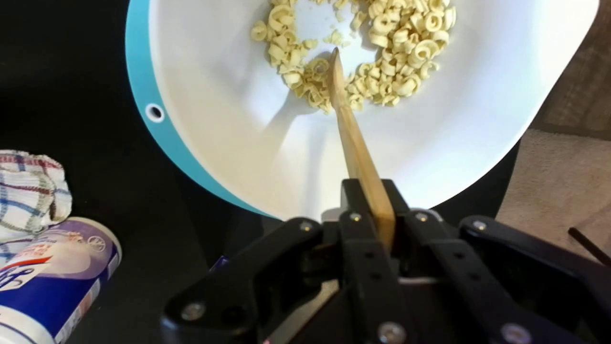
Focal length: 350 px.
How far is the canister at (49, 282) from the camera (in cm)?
40.1
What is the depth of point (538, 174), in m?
1.33
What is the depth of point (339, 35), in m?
0.33
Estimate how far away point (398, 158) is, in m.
0.32
